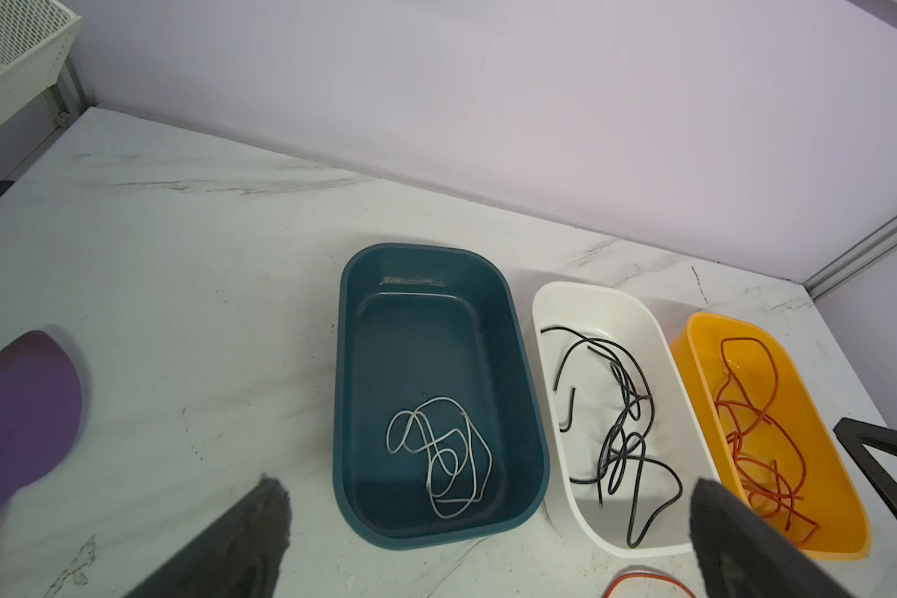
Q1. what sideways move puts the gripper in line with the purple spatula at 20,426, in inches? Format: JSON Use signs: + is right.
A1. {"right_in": -12.5}

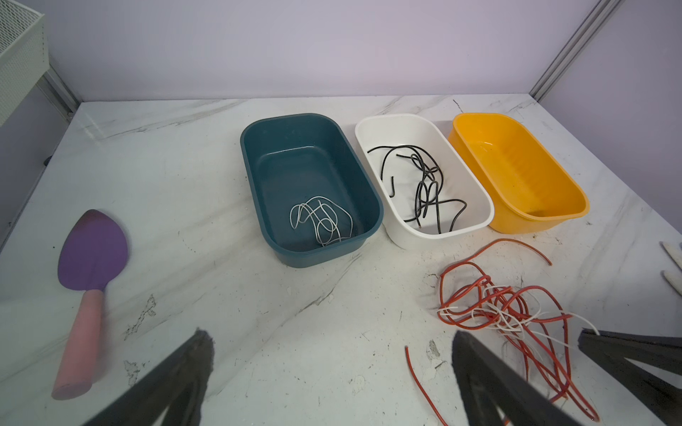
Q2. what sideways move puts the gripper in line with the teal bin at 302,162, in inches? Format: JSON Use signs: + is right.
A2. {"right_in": -2.1}

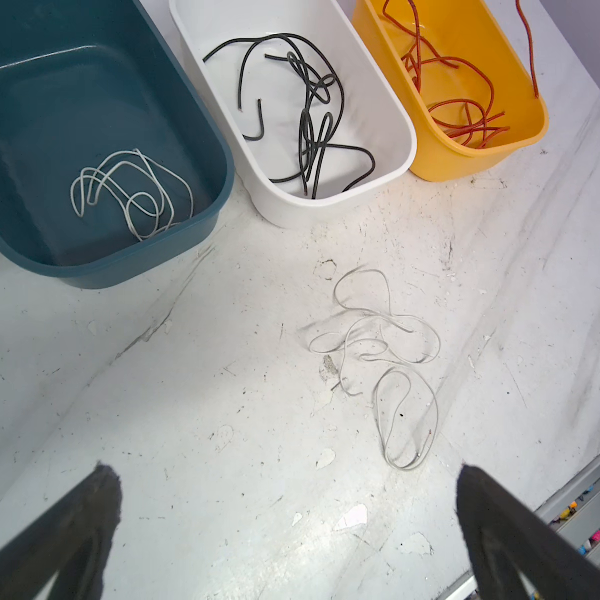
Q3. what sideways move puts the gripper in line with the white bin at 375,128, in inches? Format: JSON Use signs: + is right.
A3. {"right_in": 3.5}

